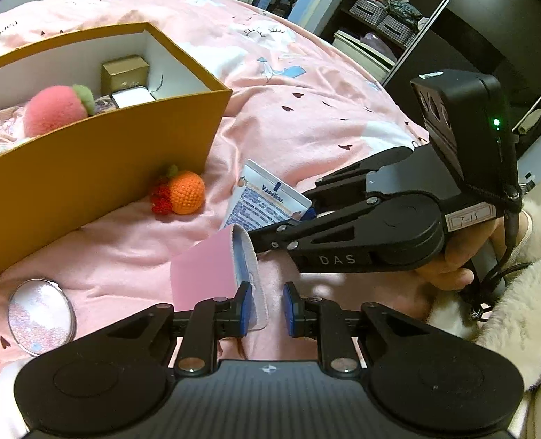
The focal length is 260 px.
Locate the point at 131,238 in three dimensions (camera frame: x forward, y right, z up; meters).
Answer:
(0.218, -0.130, -0.017)

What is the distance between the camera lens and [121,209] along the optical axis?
22.7 centimetres

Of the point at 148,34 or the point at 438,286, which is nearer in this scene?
the point at 438,286

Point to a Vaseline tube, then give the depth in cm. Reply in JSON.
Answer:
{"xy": [263, 201], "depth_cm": 19.0}

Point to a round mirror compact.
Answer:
[41,316]

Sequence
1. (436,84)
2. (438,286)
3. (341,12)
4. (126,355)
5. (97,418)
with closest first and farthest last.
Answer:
(97,418)
(126,355)
(436,84)
(438,286)
(341,12)

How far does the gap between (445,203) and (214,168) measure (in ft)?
0.797

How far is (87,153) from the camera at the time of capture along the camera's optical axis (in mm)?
150

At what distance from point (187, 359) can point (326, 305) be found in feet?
0.185

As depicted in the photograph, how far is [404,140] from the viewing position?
282 millimetres

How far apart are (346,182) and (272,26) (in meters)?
0.673

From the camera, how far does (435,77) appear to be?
0.099 m

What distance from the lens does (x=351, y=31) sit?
1.696 metres

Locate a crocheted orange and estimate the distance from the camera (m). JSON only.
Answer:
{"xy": [185, 196], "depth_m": 0.234}

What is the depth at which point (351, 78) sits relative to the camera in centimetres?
40.6

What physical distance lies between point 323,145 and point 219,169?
4.68 inches

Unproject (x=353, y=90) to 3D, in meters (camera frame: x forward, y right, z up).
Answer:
(0.389, 0.141, 0.221)

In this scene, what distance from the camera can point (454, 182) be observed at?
109mm

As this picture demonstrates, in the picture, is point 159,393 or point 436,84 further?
point 436,84

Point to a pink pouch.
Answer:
[211,269]

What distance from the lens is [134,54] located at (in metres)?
0.281

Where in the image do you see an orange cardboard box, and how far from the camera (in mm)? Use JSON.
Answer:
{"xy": [93, 168], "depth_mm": 165}
